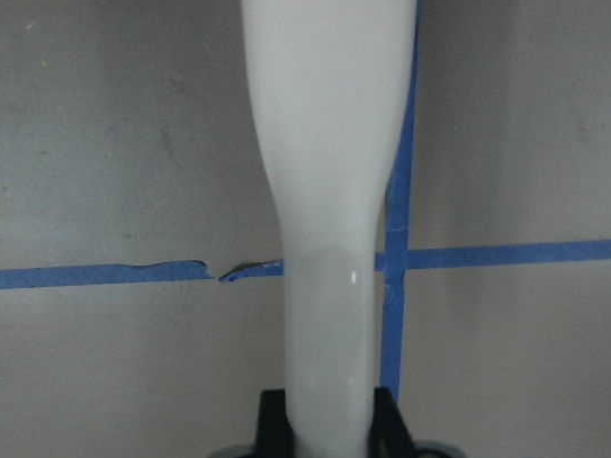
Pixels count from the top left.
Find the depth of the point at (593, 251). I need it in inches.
About 9.2in
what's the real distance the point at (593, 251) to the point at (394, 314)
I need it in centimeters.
About 9.2cm
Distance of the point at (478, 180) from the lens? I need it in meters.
About 0.218m
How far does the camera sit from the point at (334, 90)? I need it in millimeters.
About 127mm
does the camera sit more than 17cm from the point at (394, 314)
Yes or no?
Yes
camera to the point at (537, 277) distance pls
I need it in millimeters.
About 240mm
